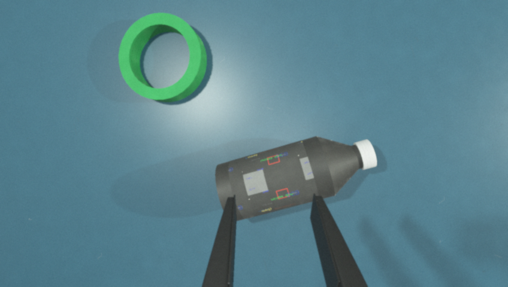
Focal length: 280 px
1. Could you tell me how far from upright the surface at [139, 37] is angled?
1°
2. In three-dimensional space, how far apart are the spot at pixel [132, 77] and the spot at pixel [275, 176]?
210 mm
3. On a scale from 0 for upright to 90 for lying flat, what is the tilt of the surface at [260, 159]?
38°
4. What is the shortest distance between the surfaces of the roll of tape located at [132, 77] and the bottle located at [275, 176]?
96 mm
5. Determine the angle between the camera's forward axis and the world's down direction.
7°
